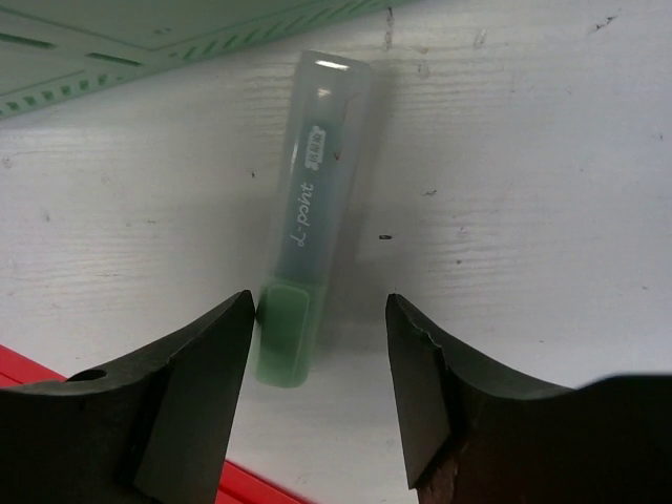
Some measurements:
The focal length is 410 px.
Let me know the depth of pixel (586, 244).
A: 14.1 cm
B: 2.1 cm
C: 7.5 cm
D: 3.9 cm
A
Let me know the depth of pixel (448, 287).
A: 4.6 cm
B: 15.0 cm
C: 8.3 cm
B
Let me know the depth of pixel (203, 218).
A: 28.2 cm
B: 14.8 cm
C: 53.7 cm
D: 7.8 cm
B
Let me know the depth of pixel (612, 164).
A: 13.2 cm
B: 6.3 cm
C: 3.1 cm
A
